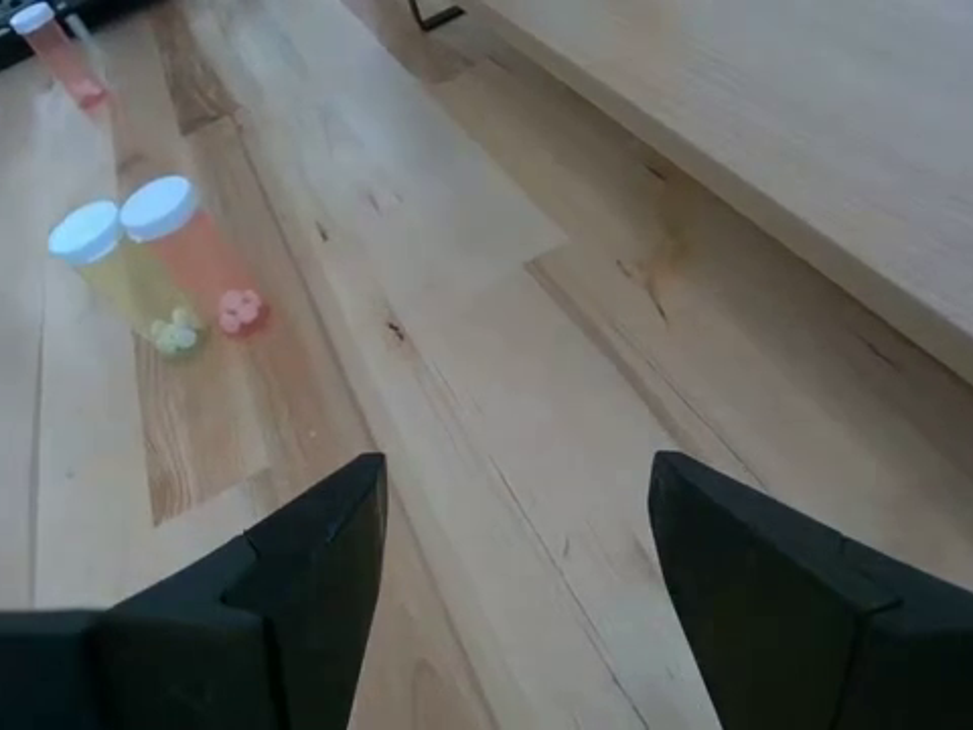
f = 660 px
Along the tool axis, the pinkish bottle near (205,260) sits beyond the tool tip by 13.5 cm.
